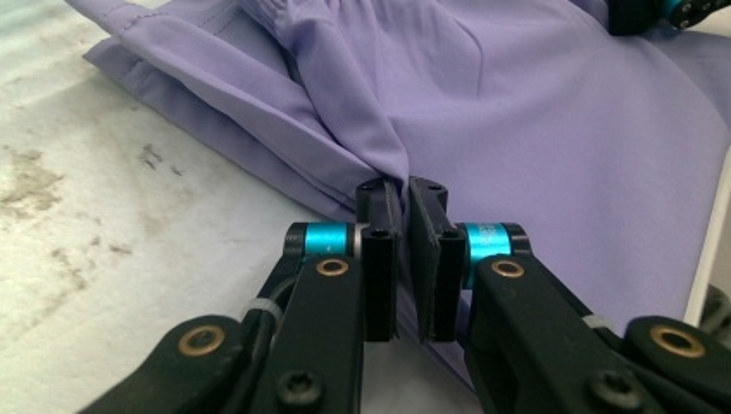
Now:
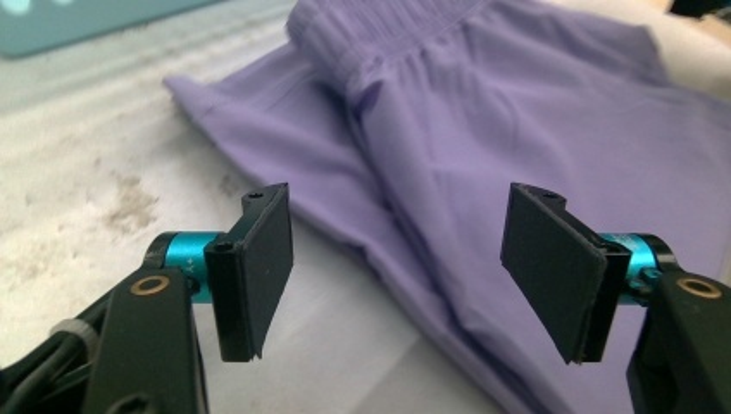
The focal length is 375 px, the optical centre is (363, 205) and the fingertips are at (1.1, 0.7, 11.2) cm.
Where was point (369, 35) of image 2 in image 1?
out of view
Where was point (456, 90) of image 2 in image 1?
[413, 28]
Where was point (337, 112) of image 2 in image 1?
[279, 52]
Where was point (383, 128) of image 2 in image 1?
[323, 77]
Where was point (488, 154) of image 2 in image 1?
[451, 101]
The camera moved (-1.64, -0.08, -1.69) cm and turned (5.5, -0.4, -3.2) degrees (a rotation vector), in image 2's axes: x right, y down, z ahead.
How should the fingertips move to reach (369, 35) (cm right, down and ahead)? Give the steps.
Match in image 1: out of view, so can't triangulate
Estimated depth ≈ 15.5 cm
Right of the camera = (x − centre x) × depth ÷ focal length = (369 − 363) × 15.5 ÷ 375 = 0.2 cm
Down from the camera = (y − centre y) × depth ÷ focal length = (35 − 205) × 15.5 ÷ 375 = -7.0 cm
From the fingertips = (right, down, depth) − fingertips = (0.2, -7.0, 15.5) − (1.1, 0.7, 11.2) = (-0.9, -7.7, 4.3) cm
Is that point where the fingertips would close? no
